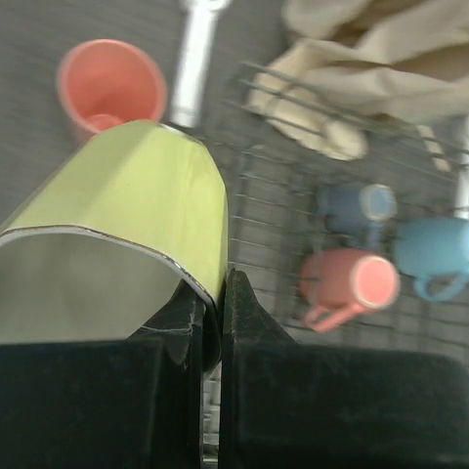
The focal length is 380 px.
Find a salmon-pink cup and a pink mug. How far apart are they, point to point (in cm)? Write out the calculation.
Salmon-pink cup: at (110, 83), depth ~ 37.9 cm
Pink mug: at (347, 282), depth ~ 41.6 cm
Difference in the image plane ~ 32.0 cm
Depth difference = 41.6 - 37.9 = 3.7 cm
Distance = sqrt(difference in the image plane**2 + depth difference**2) = sqrt(32.0**2 + 3.7**2) = 32.2 cm
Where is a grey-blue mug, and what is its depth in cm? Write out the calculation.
Position in the image: (356, 210)
Opposite edges: (320, 216), (391, 216)
Apparent span = 391 - 320 = 71 px
Actual span ~ 8.6 cm
Depth = focal length * actual span / apparent span = 380 * 8.6 / 71 = 46.0 cm
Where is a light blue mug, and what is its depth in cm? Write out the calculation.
Position in the image: (431, 248)
Opposite edges: (445, 218), (445, 300)
Apparent span = 300 - 218 = 82 px
Actual span ~ 11.5 cm
Depth = focal length * actual span / apparent span = 380 * 11.5 / 82 = 53.3 cm
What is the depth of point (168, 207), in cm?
12.2
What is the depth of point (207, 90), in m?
0.49
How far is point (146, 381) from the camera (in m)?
0.04
